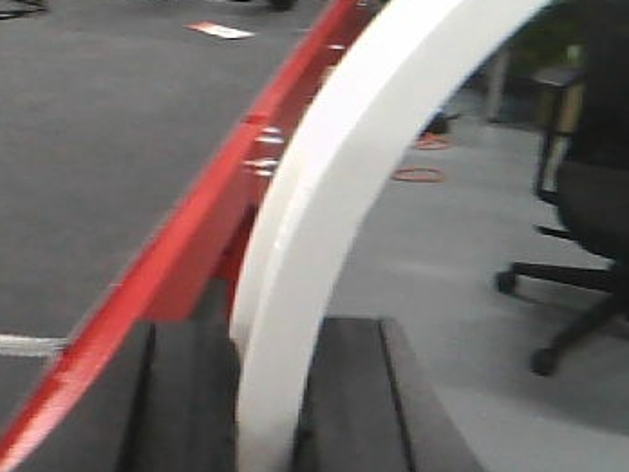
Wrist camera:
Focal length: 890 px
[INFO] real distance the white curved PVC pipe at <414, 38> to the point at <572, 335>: 7.4 feet.
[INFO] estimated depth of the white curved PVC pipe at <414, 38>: 0.3 feet.
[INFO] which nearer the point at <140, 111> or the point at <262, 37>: The point at <140, 111>.
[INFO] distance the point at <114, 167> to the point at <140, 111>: 0.8 feet.
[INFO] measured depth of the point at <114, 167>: 3.5 feet.
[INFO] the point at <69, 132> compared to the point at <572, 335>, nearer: The point at <69, 132>.
